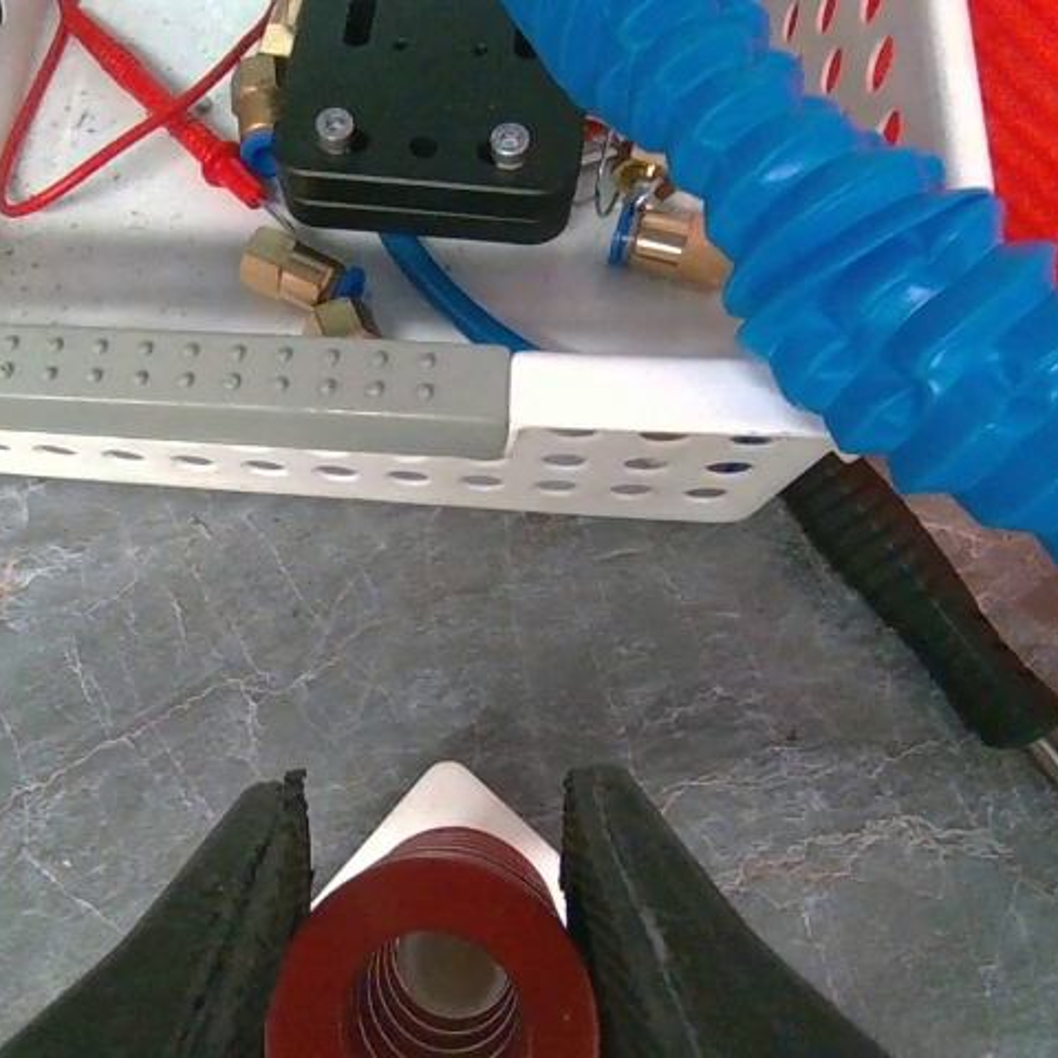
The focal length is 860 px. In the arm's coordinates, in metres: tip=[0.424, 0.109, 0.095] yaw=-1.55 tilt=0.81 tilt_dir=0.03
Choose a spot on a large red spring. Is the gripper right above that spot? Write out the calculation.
Large red spring: pixel (430, 981)
Where the gripper would land: (418, 820)
Offset right in the picture ≈ 0.001 m
Offset up in the picture ≈ -0.018 m
Picture right, in the arm's axes = (cos(yaw), sin(yaw)) = (cos(-1.55), sin(-1.55)) = (0.021, -1.000)
Picture up, in the arm's axes = (-sin(yaw), cos(yaw)) = (1.000, 0.021)
Move = offset right · picture right + offset up · picture up = 0.001 · (0.021, -1.000) + (-0.018) · (1.000, 0.021) = (-0.018, -0.001) m
Target = tip + move = (0.424, 0.109) + (-0.018, -0.001) = (0.406, 0.108) m
Length of the move = √((-0.018)² + (-0.001)²) = 0.018 m
Lined up (within 0.02 m)? 0.018 < 0.02, so yes
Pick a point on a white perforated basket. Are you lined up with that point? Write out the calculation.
White perforated basket: pixel (219, 397)
Where the gripper would land: (418, 820)
Offset right in the picture ≈ -0.026 m
Offset up in the picture ≈ 0.052 m
Picture right, in the arm's axes = (cos(yaw), sin(yaw)) = (cos(-1.55), sin(-1.55)) = (0.021, -1.000)
Picture up, in the arm's axes = (-sin(yaw), cos(yaw)) = (1.000, 0.021)
Move = offset right · picture right + offset up · picture up = -0.026 · (0.021, -1.000) + 0.052 · (1.000, 0.021) = (0.051, 0.027) m
Target = tip + move = (0.424, 0.109) + (0.051, 0.027) = (0.475, 0.136) m
Length of the move = √(0.051² + 0.027²) = 0.058 m
Lined up (within 0.02 m)? 0.058 ≥ 0.02, so no
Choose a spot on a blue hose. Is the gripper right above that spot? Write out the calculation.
Blue hose: pixel (858, 263)
Where the gripper would land: (418, 820)
Offset right in the picture ≈ 0.046 m
Offset up in the picture ≈ 0.054 m
Picture right, in the arm's axes = (cos(yaw), sin(yaw)) = (cos(-1.55), sin(-1.55)) = (0.021, -1.000)
Picture up, in the arm's axes = (-sin(yaw), cos(yaw)) = (1.000, 0.021)
Move = offset right · picture right + offset up · picture up = 0.046 · (0.021, -1.000) + 0.054 · (1.000, 0.021) = (0.055, -0.045) m
Target = tip + move = (0.424, 0.109) + (0.055, -0.045) = (0.479, 0.064) m
Length of the move = √(0.055² + (-0.045)²) = 0.071 m
Lined up (within 0.02 m)? 0.071 ≥ 0.02, so no
